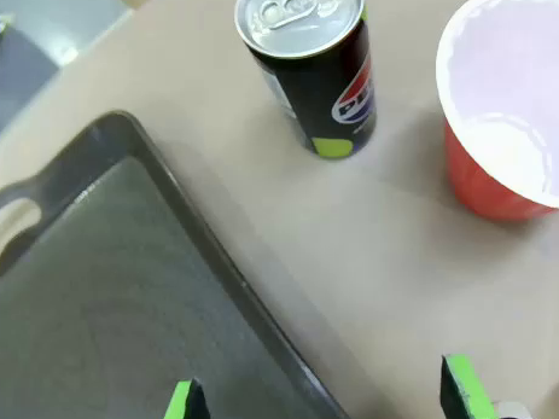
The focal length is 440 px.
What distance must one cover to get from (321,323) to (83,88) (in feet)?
0.825

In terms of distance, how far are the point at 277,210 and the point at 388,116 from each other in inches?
3.48

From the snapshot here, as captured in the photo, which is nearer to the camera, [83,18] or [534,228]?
[534,228]

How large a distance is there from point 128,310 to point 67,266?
0.199ft

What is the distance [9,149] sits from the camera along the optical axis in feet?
1.060

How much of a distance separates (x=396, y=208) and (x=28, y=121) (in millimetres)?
300

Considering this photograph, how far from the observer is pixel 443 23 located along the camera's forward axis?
0.262 metres

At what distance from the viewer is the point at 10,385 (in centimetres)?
27.2

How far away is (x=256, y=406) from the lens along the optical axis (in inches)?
9.17

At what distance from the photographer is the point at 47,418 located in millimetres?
260

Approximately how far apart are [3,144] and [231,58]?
0.216 m

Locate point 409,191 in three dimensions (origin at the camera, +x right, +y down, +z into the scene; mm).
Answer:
(75, -10, 244)

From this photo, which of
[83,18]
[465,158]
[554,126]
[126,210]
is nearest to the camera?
[465,158]

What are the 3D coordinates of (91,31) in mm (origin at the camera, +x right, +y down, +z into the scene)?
(-660, -614, 1343)

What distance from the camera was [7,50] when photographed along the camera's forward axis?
1.399m

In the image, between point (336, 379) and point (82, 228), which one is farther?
point (82, 228)

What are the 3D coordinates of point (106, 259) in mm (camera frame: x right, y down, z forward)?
(-115, 33, 274)

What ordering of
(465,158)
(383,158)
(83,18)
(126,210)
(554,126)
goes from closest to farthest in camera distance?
1. (465,158)
2. (554,126)
3. (383,158)
4. (126,210)
5. (83,18)

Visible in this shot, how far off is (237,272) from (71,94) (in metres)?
0.213

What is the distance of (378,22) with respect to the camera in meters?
0.272

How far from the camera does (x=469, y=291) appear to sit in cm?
22.4

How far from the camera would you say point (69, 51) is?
133.8 centimetres
